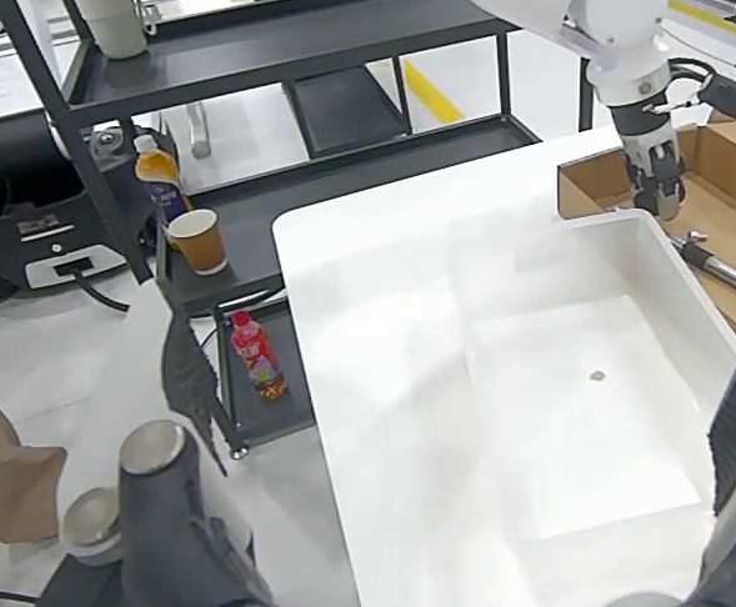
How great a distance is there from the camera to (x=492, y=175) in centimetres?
75.2

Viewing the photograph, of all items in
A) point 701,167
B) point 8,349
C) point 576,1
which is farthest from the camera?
point 8,349

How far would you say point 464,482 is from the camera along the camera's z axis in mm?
462

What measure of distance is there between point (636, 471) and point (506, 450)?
98 mm

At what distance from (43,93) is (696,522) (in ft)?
2.932

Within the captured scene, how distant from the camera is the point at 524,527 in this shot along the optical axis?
430 millimetres

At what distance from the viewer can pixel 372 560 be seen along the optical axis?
17.34 inches

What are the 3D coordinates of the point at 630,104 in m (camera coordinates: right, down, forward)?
(0.239, -0.182, 0.516)

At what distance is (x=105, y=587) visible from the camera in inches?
3.44

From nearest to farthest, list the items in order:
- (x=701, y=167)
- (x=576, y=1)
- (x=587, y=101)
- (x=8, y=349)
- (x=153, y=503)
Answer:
(x=153, y=503), (x=576, y=1), (x=701, y=167), (x=587, y=101), (x=8, y=349)

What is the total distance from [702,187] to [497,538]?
0.501 meters

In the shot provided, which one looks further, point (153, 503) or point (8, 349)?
point (8, 349)

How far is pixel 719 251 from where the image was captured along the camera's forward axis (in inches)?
22.92

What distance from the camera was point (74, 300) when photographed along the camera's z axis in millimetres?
1902

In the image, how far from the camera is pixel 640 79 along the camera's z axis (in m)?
0.492

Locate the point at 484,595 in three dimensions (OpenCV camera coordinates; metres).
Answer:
(0.073, 0.185, 0.406)

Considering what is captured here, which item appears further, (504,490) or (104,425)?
(504,490)

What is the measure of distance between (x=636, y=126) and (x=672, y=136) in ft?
0.141

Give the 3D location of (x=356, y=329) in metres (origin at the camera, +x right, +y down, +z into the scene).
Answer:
(-0.013, 0.026, 0.599)

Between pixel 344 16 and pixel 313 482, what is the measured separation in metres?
0.895

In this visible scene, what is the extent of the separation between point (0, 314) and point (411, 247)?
163.1 centimetres

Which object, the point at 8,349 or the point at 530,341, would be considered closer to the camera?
the point at 530,341

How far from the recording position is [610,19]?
44.2cm
